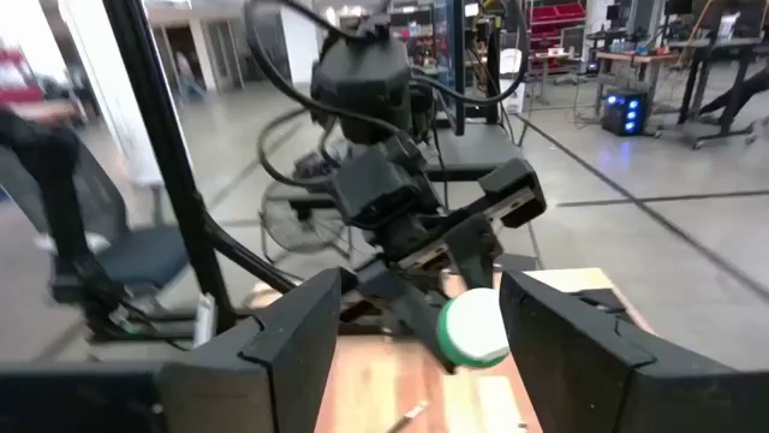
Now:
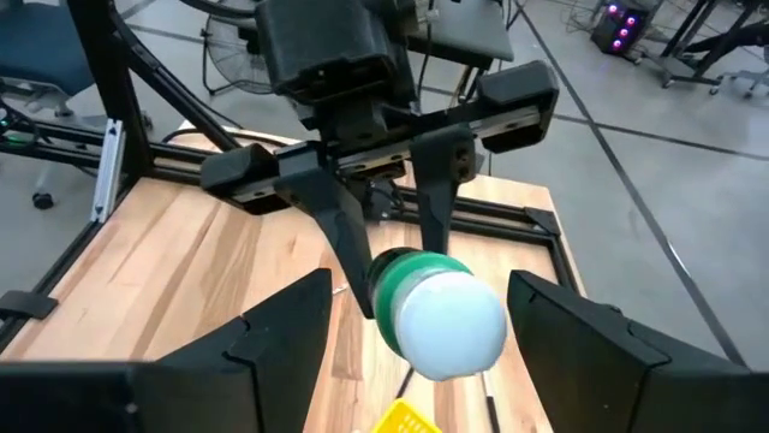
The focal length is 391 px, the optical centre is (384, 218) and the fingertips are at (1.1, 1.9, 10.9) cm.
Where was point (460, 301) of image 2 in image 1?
[474, 304]
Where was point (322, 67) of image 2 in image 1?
[373, 203]
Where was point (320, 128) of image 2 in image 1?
[381, 243]
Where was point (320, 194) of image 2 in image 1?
[391, 288]
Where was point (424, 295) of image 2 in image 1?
[455, 312]
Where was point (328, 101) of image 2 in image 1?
[383, 223]
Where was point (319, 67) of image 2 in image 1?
[371, 203]
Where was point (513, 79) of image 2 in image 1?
[502, 173]
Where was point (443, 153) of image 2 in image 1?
[470, 236]
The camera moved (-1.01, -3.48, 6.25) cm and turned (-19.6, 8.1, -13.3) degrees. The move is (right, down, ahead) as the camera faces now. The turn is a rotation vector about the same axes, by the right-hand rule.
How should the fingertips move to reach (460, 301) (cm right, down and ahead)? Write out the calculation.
In image 1: (474, 304)
Lens distortion: small
Corrected for the turn = (474, 304) rotated by (19.6, -8.1, 13.3) degrees = (410, 181)
Parallax in y = 181 - 301 = -120 px
Pixels from centre = 181 - 218 = -37 px
Depth = (focal length × move down - pixels from centre × move ahead) / parallax = (391 × (-3.48) - (-37) × 6.25) / (-120) = (-1360.68 - (-231.25)) / (-120) = -1129.43 / (-120) = 9.4 cm
Right of the camera = (x - centre x) × depth / focal length = (460 - 384) × 9.4 / 391 = 1.8 cm
Down from the camera = (y - centre y) × depth / focal length = (301 - 218) × 9.4 / 391 = 2.0 cm
Offset = (right, down, depth) - fingertips = (1.8, 2.0, 9.4) - (1.1, 1.9, 10.9) = (0.7, 0.1, -1.5) cm
Between the fingers? yes
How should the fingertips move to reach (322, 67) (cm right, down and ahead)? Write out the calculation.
In image 1: (373, 203)
Lens distortion: small, but the point shifts too little to triangulate reliably
Estimated depth ≈ 14.6 cm
Right of the camera = (x - centre x) × depth / focal length = (322 - 384) × 14.6 / 391 = -2.3 cm
Down from the camera = (y - centre y) × depth / focal length = (67 - 218) × 14.6 / 391 = -5.6 cm
Offset = (right, down, depth) - fingertips = (-2.3, -5.6, 14.6) - (1.1, 1.9, 10.9) = (-3.4, -7.5, 3.7) cm
Between the fingers? no
